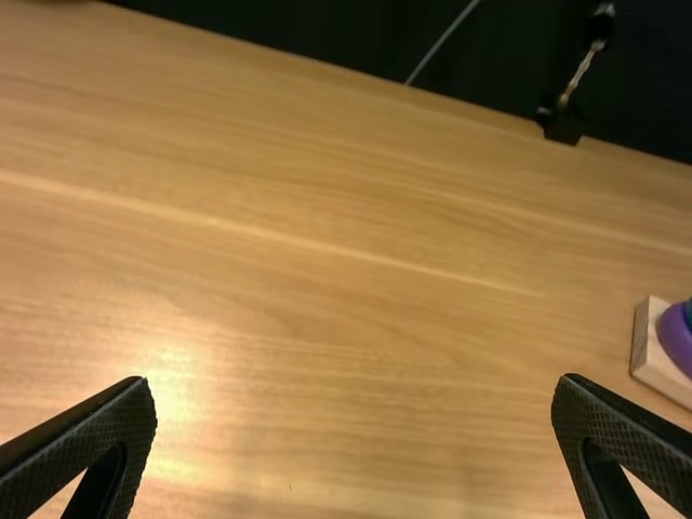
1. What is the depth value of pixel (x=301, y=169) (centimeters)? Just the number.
37.0
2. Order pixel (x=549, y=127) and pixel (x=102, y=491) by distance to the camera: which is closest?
pixel (x=102, y=491)
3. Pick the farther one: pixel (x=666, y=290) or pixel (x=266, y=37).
pixel (x=266, y=37)
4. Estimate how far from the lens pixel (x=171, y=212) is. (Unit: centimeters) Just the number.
29.4
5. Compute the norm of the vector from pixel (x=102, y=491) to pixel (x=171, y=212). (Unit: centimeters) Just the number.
25.3
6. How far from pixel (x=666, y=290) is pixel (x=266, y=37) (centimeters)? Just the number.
54.3
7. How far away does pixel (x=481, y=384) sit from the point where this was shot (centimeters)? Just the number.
25.4
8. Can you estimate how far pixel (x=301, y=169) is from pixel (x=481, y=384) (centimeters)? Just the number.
22.8
